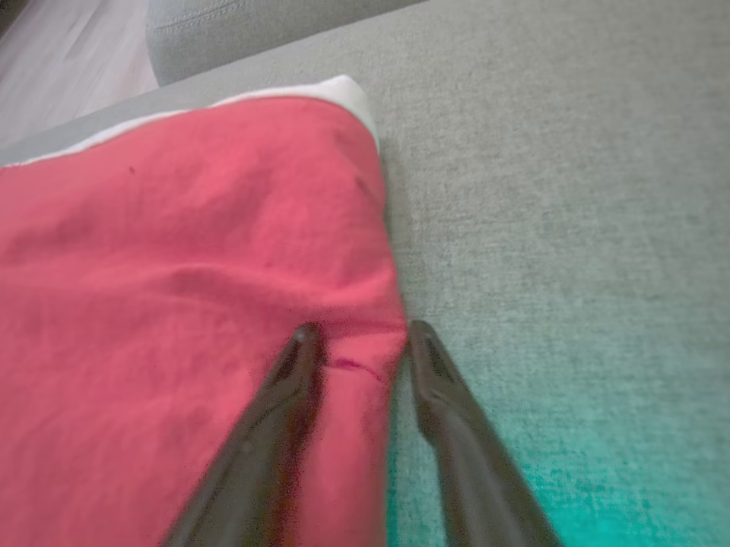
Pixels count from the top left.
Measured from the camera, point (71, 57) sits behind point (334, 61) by 4.1 ft.
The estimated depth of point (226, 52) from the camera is 1.3 ft.
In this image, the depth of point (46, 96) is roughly 4.5 ft.
